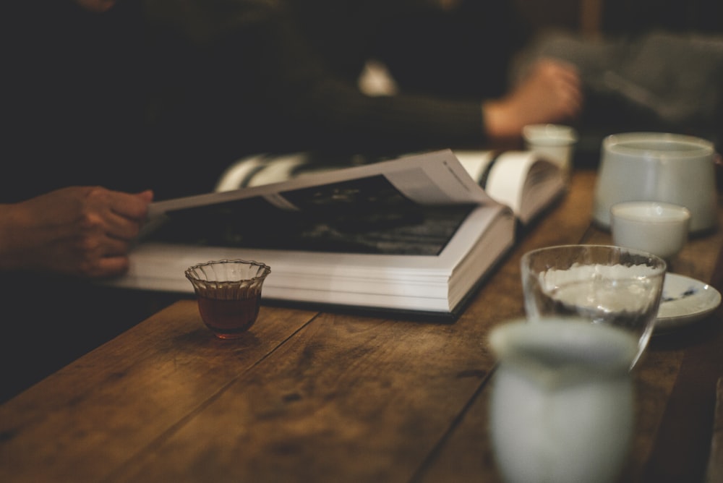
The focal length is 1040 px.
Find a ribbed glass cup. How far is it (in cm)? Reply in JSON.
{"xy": [228, 294], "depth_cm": 71.2}
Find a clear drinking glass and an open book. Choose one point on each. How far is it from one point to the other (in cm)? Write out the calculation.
Clear drinking glass: pixel (596, 287), depth ≈ 66.8 cm
Open book: pixel (355, 229), depth ≈ 83.5 cm
Gap across the image ≈ 16.0 cm
Depth gap = 83.5 - 66.8 = 16.7 cm
Total distance = √(gap across the image² + depth gap²) = √(16.0² + 16.7²) = 23.1 cm
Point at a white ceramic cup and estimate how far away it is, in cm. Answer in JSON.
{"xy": [658, 174], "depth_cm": 90.6}
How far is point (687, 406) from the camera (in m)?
0.632
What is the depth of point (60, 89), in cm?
107.7
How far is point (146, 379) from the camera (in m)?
0.674
